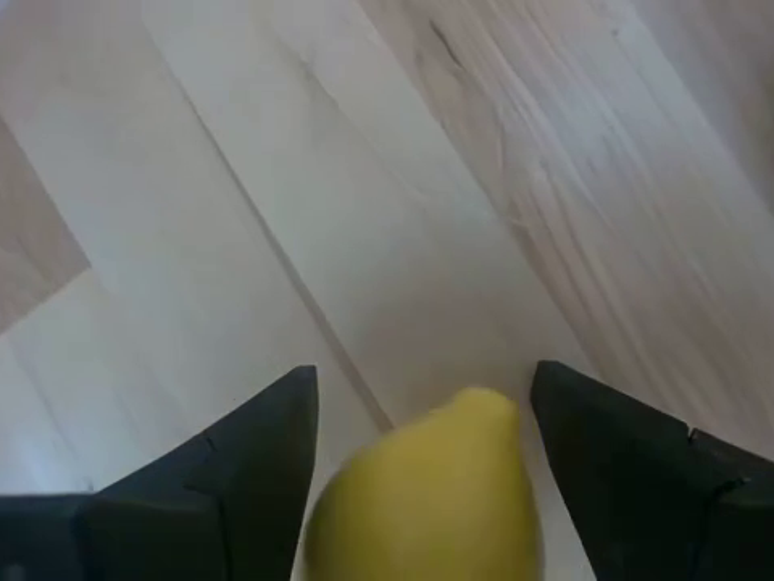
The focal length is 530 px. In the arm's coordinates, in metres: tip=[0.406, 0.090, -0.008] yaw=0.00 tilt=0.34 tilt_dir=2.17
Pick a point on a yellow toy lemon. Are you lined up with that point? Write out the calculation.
Yellow toy lemon: at (426, 517)
Where the gripper would land: (433, 377)
Offset right in the picture ~ 0.003 m
Offset up in the picture ~ -0.013 m
Picture right, in the arm's axes = (cos(yaw), sin(yaw)) = (cos(0.00), sin(0.00)) = (1.000, 0.000)
Picture up, in the arm's axes = (-sin(yaw), cos(yaw)) = (0.000, 1.000)
Move = offset right * picture right + offset up * picture up = 0.003 * (1.000, 0.000) + (-0.013) * (0.000, 1.000) = (0.003, -0.013) m
Target = tip + move = (0.406, 0.090) + (0.003, -0.013) = (0.409, 0.077) m
Distance to move = sqrt(0.003**2 + (-0.013)**2) = 0.013 m
Lined up (within 0.02 m)? 0.013 < 0.02, so yes
